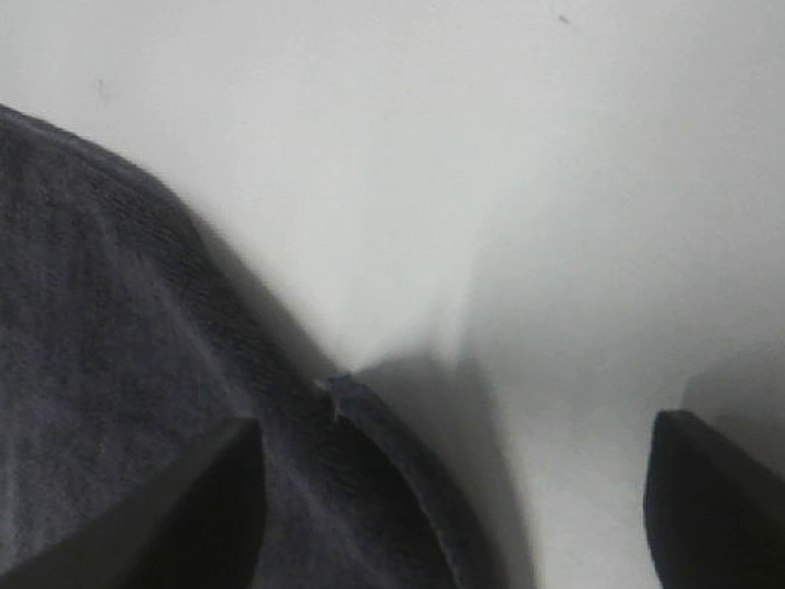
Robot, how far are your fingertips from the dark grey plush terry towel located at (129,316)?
4.3 inches
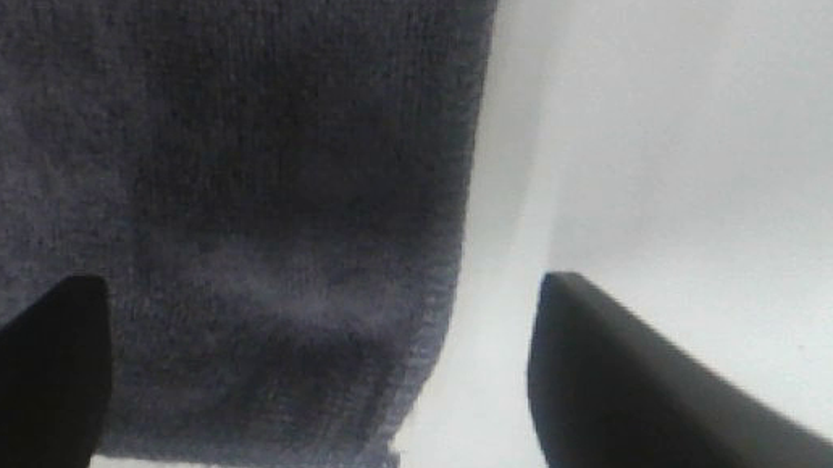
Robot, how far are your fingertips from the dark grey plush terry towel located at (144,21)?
2.2 inches
